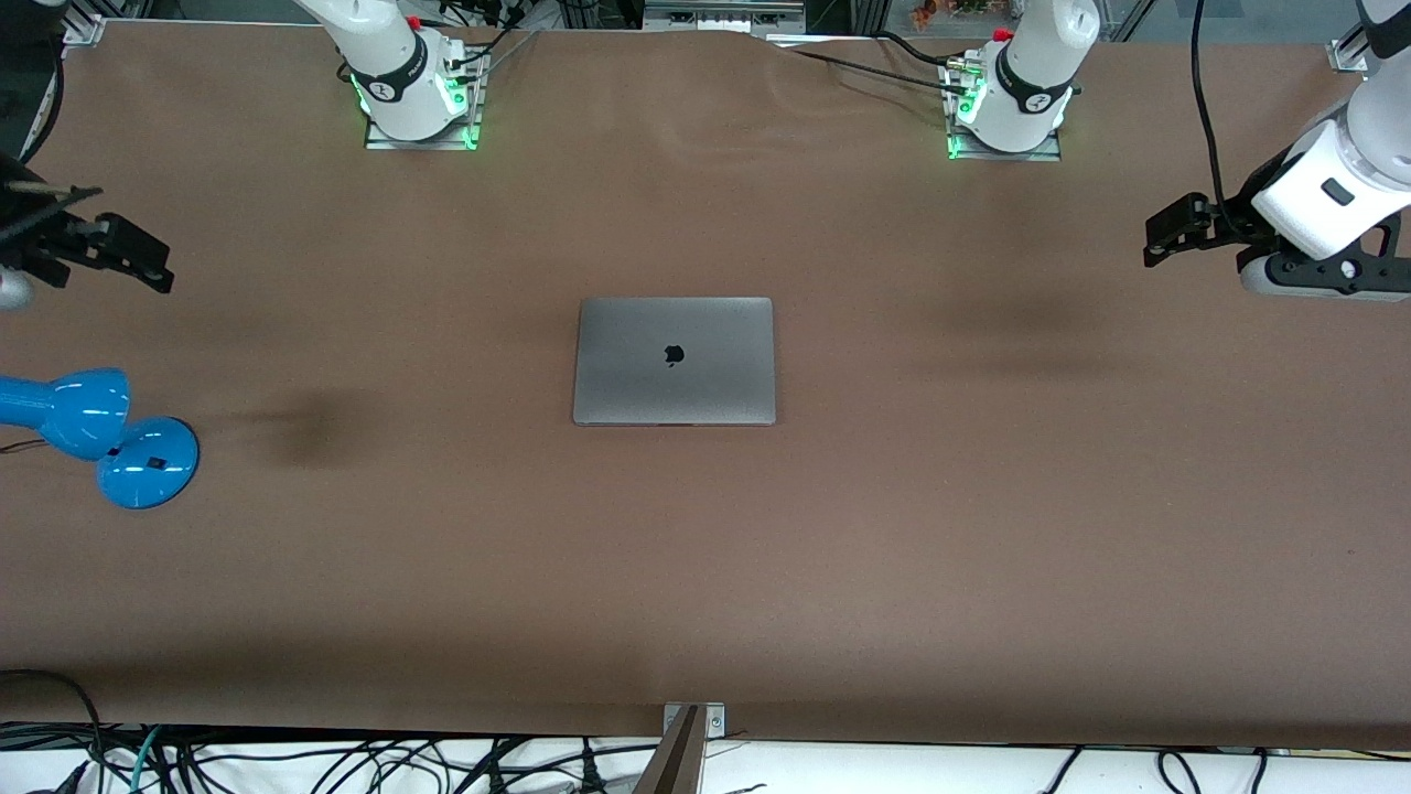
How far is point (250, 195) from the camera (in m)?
1.222
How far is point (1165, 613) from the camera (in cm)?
100.7
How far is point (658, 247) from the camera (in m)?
1.188
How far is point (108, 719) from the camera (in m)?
0.958
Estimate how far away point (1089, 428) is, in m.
1.090
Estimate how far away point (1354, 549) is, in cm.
103.7
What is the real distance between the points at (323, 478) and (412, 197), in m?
0.489
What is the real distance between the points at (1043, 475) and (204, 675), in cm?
121.8
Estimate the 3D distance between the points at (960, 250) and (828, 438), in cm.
39.8
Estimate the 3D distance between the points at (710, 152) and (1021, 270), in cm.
55.5
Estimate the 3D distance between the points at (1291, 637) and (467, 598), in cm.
114.7
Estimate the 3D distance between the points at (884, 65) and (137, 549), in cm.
143.4
